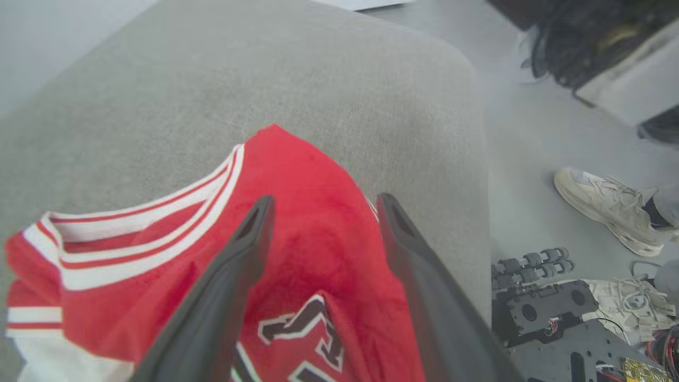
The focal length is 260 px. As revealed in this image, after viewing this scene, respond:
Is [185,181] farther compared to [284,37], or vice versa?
[284,37]

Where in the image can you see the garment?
(318,239)

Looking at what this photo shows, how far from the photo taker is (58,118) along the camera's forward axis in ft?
0.717

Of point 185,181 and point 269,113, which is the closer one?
point 185,181

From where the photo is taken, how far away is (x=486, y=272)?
8.38 inches

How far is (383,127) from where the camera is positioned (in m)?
0.272

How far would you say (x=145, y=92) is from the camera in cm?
24.4

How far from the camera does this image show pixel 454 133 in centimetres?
29.7

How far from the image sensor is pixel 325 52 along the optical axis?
0.322m

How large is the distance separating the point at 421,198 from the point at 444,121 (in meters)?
0.116

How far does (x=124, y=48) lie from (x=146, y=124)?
139 millimetres

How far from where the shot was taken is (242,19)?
0.337 m

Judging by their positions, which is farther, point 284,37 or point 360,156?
point 284,37

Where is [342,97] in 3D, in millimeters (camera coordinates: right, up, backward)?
(5, 92, -283)

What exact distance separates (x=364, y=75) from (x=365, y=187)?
0.157 meters

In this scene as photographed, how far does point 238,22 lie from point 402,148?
27.0 centimetres

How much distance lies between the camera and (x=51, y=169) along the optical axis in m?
0.190

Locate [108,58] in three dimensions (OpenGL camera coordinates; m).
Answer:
(-0.251, 0.135, -0.271)
